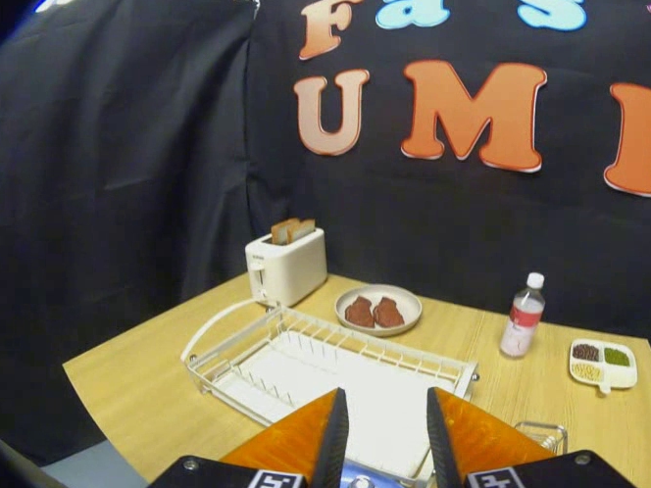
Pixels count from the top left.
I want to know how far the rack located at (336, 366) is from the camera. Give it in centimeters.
50.7 cm

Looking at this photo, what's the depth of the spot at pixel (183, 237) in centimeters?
104.8 cm

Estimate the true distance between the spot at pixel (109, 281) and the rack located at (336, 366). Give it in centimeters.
83.8 cm

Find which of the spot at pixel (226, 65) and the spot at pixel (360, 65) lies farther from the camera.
The spot at pixel (226, 65)

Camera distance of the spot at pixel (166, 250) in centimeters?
101.3 cm

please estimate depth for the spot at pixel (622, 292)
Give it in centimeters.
49.6 cm

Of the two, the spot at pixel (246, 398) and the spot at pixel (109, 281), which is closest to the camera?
The spot at pixel (246, 398)

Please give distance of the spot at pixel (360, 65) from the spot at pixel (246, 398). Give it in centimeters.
92.7 cm

